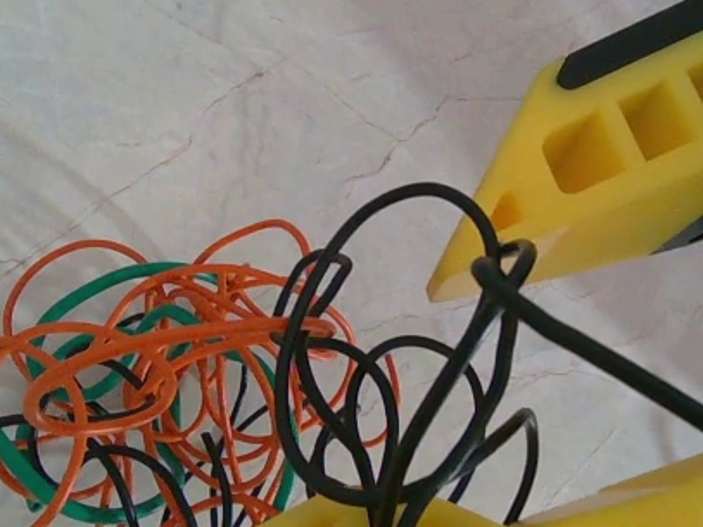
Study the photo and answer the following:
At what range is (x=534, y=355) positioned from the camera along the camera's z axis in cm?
26.5

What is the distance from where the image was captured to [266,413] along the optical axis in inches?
7.79

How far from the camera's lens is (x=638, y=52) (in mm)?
101

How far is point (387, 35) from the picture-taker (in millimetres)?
259

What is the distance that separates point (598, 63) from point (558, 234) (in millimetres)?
27

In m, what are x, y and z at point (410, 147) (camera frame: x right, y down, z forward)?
(0.022, -0.043, 0.253)

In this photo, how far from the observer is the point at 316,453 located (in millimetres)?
200

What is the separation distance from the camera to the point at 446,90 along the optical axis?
0.271 m

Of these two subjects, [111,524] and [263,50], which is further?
[263,50]

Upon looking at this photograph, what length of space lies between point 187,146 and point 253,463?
0.095 meters

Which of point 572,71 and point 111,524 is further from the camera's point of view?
point 111,524

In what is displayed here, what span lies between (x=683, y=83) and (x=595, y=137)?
0.048ft

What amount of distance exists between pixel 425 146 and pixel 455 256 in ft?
0.527

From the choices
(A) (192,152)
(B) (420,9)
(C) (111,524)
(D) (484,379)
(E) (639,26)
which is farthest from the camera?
(B) (420,9)

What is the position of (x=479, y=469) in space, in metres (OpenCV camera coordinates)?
(0.045, 0.073, 0.238)

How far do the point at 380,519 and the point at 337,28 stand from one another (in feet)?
0.672

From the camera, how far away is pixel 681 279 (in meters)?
0.333

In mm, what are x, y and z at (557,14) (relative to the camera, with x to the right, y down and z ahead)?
(99, -120, 323)

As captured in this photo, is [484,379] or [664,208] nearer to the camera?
[664,208]

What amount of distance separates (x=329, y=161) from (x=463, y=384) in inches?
3.62

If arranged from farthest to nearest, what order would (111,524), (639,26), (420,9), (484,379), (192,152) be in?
(420,9), (484,379), (192,152), (111,524), (639,26)

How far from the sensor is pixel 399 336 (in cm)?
23.1

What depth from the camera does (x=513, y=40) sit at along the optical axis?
0.301m
